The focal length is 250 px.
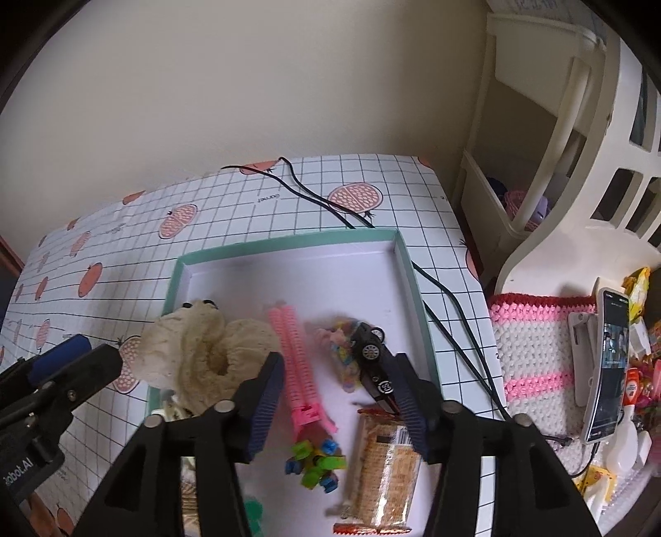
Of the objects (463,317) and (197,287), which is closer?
(463,317)

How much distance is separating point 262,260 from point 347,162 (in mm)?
215

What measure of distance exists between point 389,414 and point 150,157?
22.66 inches

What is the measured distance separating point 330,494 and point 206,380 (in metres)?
0.124

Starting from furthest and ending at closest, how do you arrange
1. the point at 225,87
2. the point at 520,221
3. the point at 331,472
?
the point at 225,87 → the point at 520,221 → the point at 331,472

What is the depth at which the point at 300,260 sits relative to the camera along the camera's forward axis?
0.253 m

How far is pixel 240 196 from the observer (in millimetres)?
328

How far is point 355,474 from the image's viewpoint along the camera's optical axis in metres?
0.147

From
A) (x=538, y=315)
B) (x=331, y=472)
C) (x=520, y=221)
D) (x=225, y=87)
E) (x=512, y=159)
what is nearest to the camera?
(x=331, y=472)

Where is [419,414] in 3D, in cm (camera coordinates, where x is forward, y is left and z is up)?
(7.3, -2.7, -4.0)

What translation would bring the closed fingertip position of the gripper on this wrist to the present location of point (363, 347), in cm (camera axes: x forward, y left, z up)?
(2.6, -1.7, 0.2)

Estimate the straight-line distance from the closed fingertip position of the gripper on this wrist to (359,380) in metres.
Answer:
0.045

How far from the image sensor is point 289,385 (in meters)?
0.170

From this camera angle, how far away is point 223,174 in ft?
1.198

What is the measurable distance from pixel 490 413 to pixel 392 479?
0.105m

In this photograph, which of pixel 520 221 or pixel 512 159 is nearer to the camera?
pixel 520 221

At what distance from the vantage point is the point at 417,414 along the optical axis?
0.073m

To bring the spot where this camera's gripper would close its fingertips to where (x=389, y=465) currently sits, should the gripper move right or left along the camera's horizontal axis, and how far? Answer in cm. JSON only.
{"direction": "right", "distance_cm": 3.4}

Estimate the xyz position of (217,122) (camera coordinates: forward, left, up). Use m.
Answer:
(0.332, 0.203, 0.290)

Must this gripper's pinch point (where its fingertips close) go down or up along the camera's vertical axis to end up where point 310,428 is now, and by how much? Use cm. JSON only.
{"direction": "down", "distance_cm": 5.6}

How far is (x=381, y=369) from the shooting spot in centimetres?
15.4

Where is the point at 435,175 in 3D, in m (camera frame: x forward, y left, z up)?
(0.336, -0.151, 0.176)

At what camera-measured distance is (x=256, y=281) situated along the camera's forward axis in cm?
24.3

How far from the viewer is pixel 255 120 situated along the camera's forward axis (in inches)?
13.33

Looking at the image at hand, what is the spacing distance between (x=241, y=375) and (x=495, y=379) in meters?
0.207

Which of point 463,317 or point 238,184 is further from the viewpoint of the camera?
point 238,184

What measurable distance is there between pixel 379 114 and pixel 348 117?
5.1cm
